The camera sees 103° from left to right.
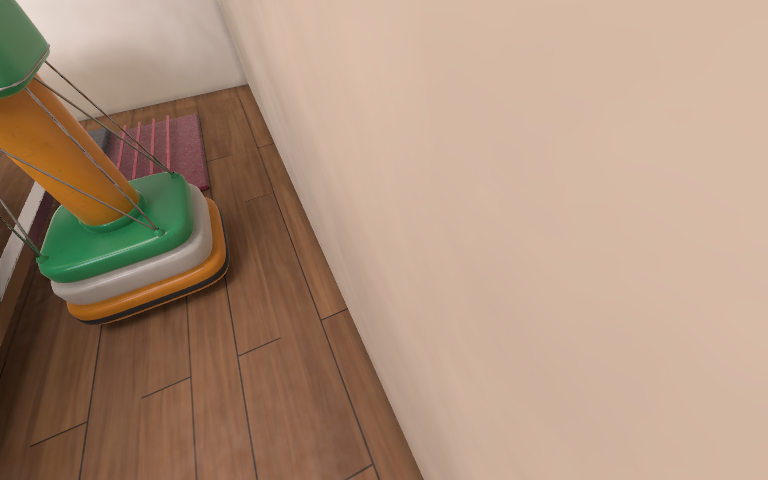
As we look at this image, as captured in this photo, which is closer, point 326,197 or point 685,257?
point 685,257

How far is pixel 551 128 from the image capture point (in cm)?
8.5

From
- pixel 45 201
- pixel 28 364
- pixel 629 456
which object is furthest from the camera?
pixel 45 201

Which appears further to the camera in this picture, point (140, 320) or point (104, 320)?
point (140, 320)

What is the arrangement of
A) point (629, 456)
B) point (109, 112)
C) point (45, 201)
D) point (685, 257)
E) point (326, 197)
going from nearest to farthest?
point (685, 257), point (629, 456), point (326, 197), point (45, 201), point (109, 112)

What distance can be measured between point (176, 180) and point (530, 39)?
4.314ft

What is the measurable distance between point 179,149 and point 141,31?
86.6 cm

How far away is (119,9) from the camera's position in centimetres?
181.7

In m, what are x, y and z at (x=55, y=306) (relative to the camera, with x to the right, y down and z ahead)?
(-1.215, 0.246, 1.146)

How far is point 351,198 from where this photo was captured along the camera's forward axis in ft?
1.190

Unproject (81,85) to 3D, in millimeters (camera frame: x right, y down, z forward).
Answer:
(-1921, -981, 1968)

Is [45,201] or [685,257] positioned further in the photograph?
[45,201]

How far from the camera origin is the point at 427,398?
1.215 feet

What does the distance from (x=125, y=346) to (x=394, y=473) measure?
3.122 feet

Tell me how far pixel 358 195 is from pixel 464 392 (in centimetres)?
20.5

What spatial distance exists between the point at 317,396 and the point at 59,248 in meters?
0.888

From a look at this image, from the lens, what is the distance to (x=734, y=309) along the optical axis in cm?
6.2

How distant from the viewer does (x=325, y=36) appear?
237 millimetres

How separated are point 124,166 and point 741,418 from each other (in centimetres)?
221.9

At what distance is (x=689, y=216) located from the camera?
0.063 meters

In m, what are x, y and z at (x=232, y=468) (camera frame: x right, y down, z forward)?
(-0.392, 0.592, 0.802)

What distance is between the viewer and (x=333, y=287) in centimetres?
114.9

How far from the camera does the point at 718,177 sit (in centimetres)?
5.7
